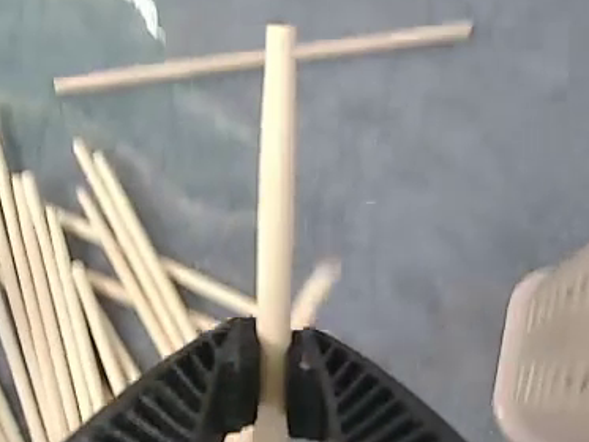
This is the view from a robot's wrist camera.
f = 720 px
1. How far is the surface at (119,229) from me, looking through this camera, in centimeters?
32.8 cm
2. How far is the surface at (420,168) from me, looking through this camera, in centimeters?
32.3 cm
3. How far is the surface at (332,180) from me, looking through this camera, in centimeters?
32.6 cm
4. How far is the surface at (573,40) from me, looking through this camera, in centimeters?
32.7 cm
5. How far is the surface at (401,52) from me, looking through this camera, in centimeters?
33.5 cm
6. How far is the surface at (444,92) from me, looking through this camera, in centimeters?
32.9 cm
